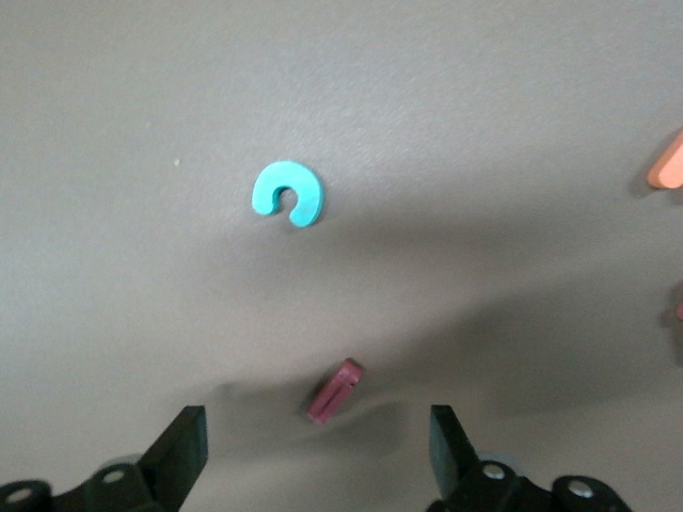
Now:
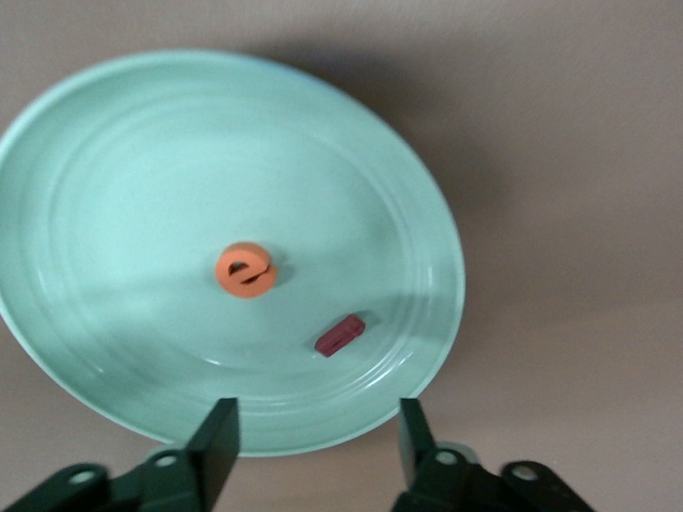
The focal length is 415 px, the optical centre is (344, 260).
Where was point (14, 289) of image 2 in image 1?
out of view
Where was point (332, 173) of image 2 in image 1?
out of view
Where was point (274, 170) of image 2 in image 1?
out of view
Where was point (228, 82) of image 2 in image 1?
out of view
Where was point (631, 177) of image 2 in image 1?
[48, 416]
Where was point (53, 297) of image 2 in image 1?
out of view
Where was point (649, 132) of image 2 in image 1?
[37, 376]
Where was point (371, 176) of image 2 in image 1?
out of view
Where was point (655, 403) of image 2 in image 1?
out of view
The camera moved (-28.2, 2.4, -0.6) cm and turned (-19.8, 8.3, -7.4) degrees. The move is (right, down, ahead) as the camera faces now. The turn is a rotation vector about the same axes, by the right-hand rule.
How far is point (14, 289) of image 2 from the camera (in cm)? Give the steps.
Match in image 1: out of view, so can't triangulate
Depth by eye ~ 17.3 cm
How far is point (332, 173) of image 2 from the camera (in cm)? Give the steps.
Match in image 1: out of view, so can't triangulate
Depth by eye ~ 16.7 cm
